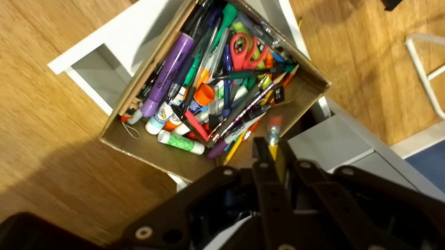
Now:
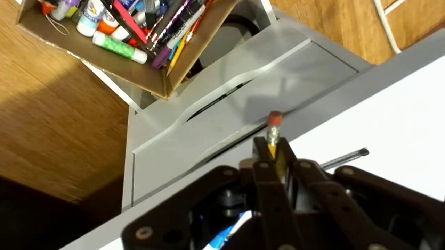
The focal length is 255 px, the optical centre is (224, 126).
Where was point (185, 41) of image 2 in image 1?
[243, 138]
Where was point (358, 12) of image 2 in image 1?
[399, 76]
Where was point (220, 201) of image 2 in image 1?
on the gripper
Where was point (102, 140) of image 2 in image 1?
[137, 188]
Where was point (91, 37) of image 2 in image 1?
[156, 135]
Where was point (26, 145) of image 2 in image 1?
[66, 190]
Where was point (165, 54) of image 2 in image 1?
[222, 147]
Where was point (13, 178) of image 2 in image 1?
[49, 220]
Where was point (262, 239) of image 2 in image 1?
on the gripper
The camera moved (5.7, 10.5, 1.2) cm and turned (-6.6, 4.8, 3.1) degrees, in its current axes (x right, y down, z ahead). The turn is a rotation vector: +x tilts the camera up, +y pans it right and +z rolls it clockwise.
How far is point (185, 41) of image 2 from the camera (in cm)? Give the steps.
Same point in image 1: (243, 138)
Lens distortion: small
Corrected for the turn = (243, 138) rotated by (6.6, -4.8, -3.1) degrees = (221, 108)
Parallax in y = 108 - 41 = 67 px
Pixels from centre = 108 - 126 = -18 px
Depth = (focal length * move down - pixels from centre * move ahead) / parallax = (255 * 10.5 - (-18) * 1.2) / 67 = (2677.5 - (-21.6)) / 67 = 2699.1 / 67 = 40.3 cm
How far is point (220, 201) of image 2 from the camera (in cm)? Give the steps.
Same point in image 1: it moves with the camera, so can't triangulate
Depth by eye: about 11.4 cm
